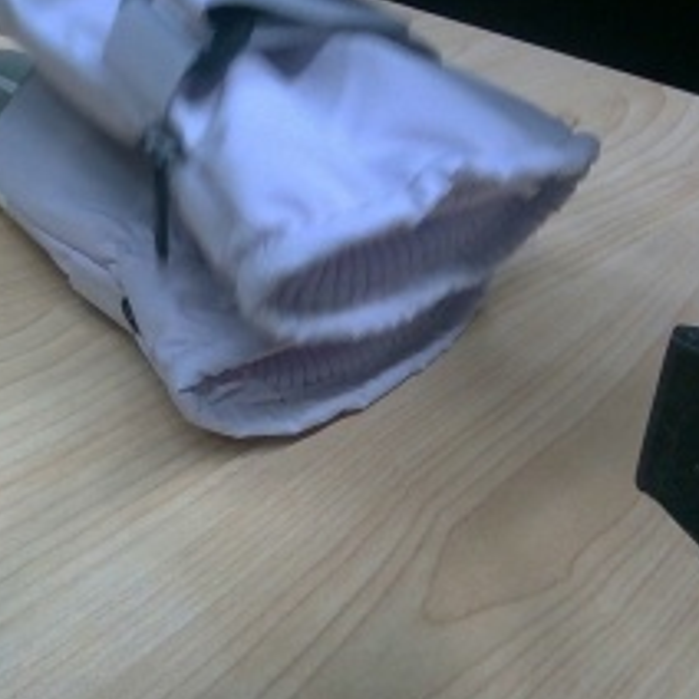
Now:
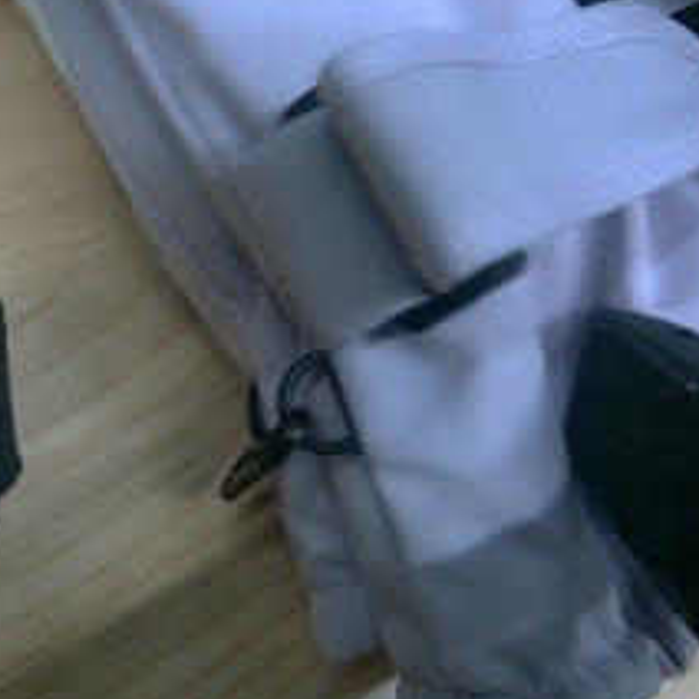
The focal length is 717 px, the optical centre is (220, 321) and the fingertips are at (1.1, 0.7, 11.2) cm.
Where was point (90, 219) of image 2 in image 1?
[27, 287]
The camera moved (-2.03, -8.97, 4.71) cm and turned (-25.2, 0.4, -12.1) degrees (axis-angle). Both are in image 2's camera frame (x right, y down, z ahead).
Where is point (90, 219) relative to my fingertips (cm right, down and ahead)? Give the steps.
Match in image 1: (27, 287)
Lens distortion: small
Corrected for the turn = (27, 287) rotated by (25.2, -0.4, 12.1) degrees = (43, -107)
Parallax in y = -107 - 219 = -326 px
Pixels from centre = -107 - 321 = -428 px
Depth = (focal length * move down - pixels from centre * move ahead) / parallax = (717 * (-8.97) - (-428) * 4.71) / (-326) = (-6431.49 - (-2015.88)) / (-326) = -4415.61 / (-326) = 13.5 cm
Right of the camera = (x - centre x) * depth / focal length = (90 - 220) * 13.5 / 717 = -2.4 cm
Down from the camera = (y - centre y) * depth / focal length = (219 - 321) * 13.5 / 717 = -1.9 cm
From the fingertips = (right, down, depth) - fingertips = (-2.4, -1.9, 13.5) - (1.1, 0.7, 11.2) = (-3.5, -2.6, 2.3) cm
Would closing now pinch that exact spot? no
